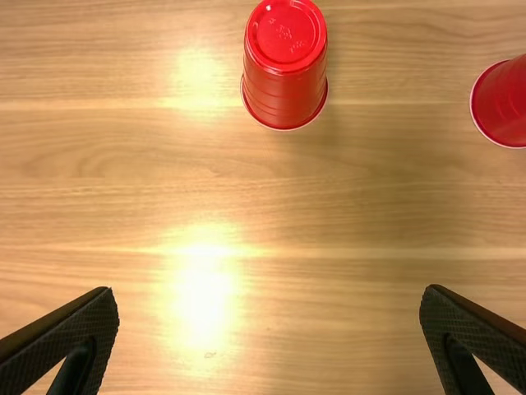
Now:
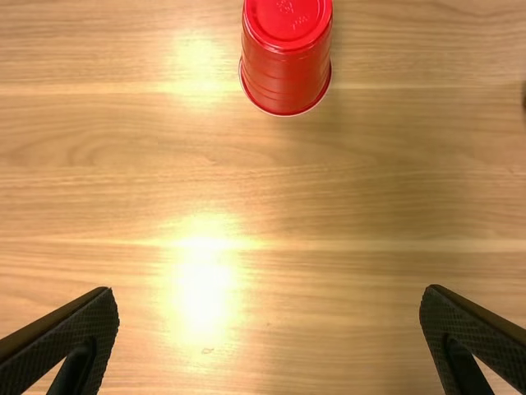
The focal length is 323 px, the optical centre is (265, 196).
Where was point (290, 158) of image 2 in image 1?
[289, 170]
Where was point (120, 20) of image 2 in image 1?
[129, 39]
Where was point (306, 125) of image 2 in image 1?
[304, 139]
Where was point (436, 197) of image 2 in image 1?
[428, 207]
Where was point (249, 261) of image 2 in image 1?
[250, 268]
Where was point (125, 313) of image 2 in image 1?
[129, 319]
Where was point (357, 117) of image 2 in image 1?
[353, 131]
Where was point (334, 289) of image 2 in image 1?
[331, 295]
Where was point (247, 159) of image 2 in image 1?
[248, 170]
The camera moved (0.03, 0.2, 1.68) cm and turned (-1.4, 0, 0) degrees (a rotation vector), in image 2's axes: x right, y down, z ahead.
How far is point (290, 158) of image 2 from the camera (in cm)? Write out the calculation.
Same point in image 1: (289, 170)
Lens distortion: small
With the camera's turn undone = (289, 170) rotated by (1.4, 0, 0) degrees = (289, 162)
Parallax in y = 162 − 158 = 4 px, too small to triangulate
Depth by eye ≈ 33.1 cm
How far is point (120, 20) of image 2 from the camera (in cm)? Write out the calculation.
Same point in image 1: (129, 39)
Lens distortion: small
With the camera's turn undone = (129, 39) rotated by (1.4, 0, 0) degrees = (127, 29)
Parallax in y = 29 − 20 = 9 px, too small to triangulate
Depth by eye ≈ 33.7 cm
